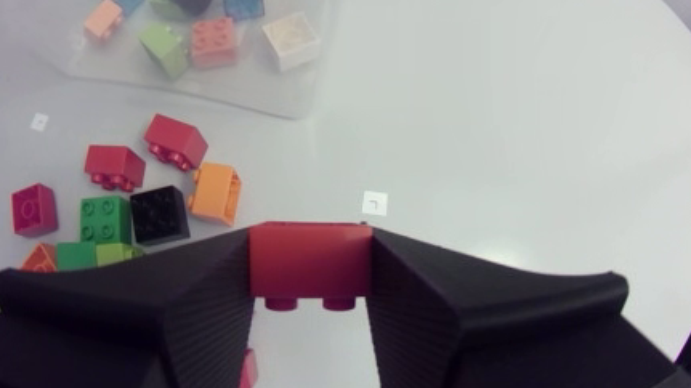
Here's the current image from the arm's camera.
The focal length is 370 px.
Out of pixel [310, 383] and pixel [258, 143], which one is the farther away?
=> I think pixel [258, 143].
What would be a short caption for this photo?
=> Gripper holding a toy brick
Please estimate how far pixel [258, 143] lies from the red brick near [310, 262].
=> Straight line: 0.167 metres.
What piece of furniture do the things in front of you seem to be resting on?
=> Table
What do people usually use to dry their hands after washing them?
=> A towel
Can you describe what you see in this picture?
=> Two black gripper fingers hold a red toy brick over a pale surface, with more colourful bricks scattered on the left and others in a translucent container at the top.
From where this photo was taken, how far away is the red brick near [310, 262]?
=> Somewhere near 0.090 metres.
